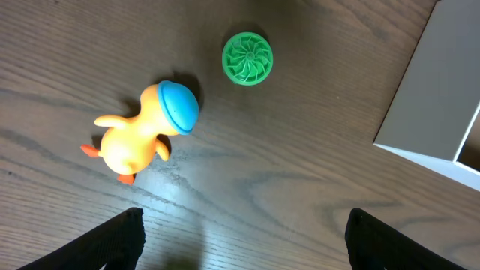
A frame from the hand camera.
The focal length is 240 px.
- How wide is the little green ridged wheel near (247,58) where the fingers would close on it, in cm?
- 5 centimeters
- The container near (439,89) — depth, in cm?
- 21 centimeters
